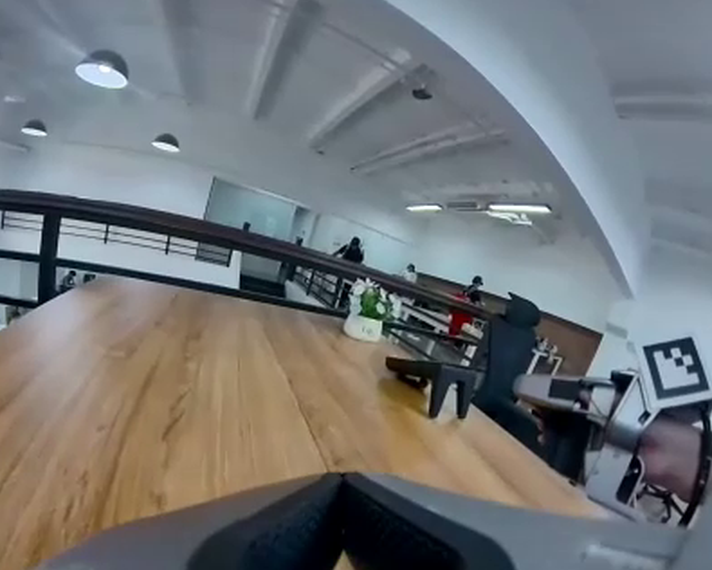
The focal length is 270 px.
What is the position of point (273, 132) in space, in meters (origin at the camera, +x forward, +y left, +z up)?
(4.889, 1.513, 2.964)

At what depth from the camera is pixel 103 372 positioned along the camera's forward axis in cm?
26.8

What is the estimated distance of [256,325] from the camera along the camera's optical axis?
2.152 ft

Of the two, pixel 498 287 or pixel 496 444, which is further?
pixel 498 287

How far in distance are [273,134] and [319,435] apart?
5737mm

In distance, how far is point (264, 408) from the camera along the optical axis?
335 mm

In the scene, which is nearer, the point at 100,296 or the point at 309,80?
the point at 100,296

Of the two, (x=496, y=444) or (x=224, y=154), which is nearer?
(x=496, y=444)

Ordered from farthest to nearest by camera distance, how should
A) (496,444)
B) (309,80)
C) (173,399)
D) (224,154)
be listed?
1. (224,154)
2. (309,80)
3. (496,444)
4. (173,399)

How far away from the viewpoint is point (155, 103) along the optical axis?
376.8cm

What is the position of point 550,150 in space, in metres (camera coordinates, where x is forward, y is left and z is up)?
(1.579, -1.276, 0.921)

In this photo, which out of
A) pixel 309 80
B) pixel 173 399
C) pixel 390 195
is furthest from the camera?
pixel 390 195

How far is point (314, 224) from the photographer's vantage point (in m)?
5.753

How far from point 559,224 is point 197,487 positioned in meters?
5.705

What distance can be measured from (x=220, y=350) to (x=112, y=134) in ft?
19.014

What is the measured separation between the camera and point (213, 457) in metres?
0.223

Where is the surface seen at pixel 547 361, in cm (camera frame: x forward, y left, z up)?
(396.2, -320.1, -115.2)

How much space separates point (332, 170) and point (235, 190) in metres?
1.985

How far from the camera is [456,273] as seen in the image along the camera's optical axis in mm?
5374

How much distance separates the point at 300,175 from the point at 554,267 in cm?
495.2

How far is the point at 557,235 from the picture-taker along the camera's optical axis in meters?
4.311

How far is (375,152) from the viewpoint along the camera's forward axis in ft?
16.528

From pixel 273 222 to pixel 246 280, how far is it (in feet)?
5.034
